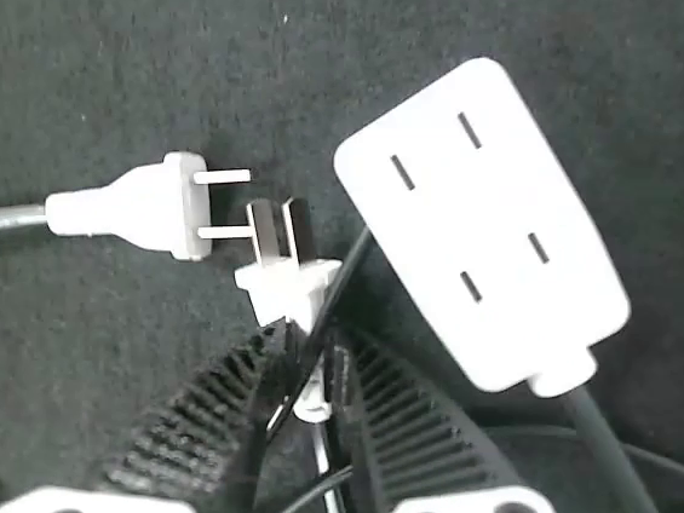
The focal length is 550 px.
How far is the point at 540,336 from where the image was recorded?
9.5cm

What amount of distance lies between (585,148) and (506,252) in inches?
1.24

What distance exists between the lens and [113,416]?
0.15 m

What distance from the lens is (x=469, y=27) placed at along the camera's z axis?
0.11 meters

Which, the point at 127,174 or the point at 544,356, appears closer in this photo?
the point at 544,356

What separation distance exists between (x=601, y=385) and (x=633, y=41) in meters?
0.07

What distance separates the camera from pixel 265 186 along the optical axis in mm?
128

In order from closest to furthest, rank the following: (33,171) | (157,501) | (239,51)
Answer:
(157,501) → (239,51) → (33,171)

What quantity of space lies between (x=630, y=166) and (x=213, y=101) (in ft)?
0.29

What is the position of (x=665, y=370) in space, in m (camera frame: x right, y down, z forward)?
(0.065, 0.023, 0.111)

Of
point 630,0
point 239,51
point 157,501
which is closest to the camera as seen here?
point 157,501

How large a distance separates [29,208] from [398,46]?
0.10 m

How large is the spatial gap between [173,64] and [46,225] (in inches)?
2.14

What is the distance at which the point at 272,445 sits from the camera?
0.455 feet

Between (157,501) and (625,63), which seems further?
(625,63)

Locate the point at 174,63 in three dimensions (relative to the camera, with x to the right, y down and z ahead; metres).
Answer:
(-0.039, -0.045, 0.129)

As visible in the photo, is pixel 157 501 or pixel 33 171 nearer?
pixel 157 501

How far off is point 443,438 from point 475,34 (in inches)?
3.05

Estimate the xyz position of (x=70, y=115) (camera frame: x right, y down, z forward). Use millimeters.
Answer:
(-68, -36, 139)

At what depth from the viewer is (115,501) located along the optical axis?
0.08 m

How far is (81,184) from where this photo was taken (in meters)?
0.14

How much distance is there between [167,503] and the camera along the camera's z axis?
0.08 m

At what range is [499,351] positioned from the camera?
0.10 m
